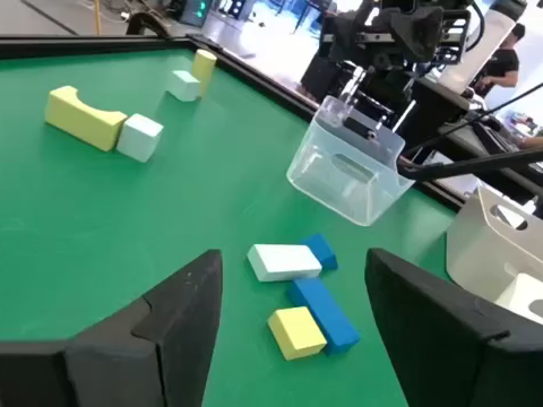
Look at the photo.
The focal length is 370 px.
| proximity winner the surface at (175, 187) vs the surface at (330, 159) | the surface at (175, 187) |
| the surface at (505, 193) range from camera | 97.0 cm |
| nearest to cam (the surface at (27, 113)|the surface at (50, 55)) | the surface at (27, 113) |
| viewer distance to the surface at (381, 247) | 44.0 cm |
